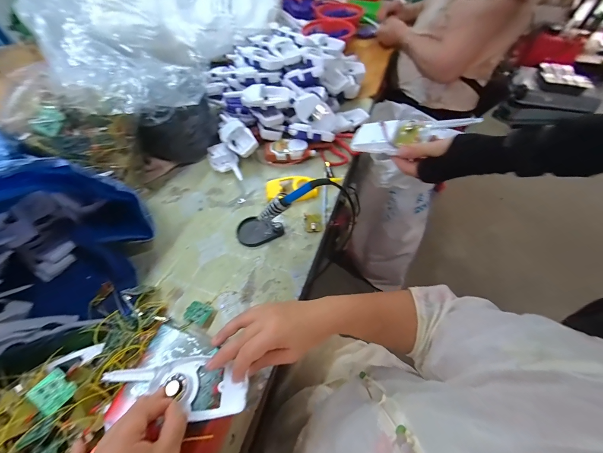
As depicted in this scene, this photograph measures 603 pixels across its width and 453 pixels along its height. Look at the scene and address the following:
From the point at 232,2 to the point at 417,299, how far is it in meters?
1.001

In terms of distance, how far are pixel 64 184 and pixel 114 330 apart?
0.233m

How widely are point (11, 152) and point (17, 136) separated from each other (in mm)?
48

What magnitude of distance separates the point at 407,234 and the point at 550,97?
5.063 feet

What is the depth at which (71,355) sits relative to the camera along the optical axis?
36.5 centimetres

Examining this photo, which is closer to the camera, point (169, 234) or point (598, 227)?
point (169, 234)

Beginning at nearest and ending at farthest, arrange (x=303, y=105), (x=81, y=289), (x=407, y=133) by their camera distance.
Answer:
1. (x=407, y=133)
2. (x=81, y=289)
3. (x=303, y=105)

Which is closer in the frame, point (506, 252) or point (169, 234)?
point (169, 234)

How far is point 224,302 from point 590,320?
79.8cm

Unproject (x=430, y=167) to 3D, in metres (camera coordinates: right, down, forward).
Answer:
(0.172, -0.078, 0.340)

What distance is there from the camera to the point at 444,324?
12.42 inches

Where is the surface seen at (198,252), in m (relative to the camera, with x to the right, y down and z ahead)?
(-0.204, 0.051, 0.504)

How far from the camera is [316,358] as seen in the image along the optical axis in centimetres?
49.2

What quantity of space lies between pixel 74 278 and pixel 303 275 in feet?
1.423

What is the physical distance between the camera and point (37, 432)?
0.956 feet

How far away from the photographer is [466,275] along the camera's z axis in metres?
1.408

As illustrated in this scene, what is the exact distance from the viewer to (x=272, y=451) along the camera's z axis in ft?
1.383

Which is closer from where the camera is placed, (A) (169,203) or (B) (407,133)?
(B) (407,133)

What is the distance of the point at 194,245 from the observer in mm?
514

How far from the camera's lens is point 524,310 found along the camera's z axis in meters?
1.301

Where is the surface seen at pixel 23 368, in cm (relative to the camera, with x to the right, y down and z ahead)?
(-38.3, 19.6, 35.3)

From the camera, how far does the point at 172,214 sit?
0.556 m

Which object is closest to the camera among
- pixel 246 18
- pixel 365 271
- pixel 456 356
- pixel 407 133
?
pixel 456 356
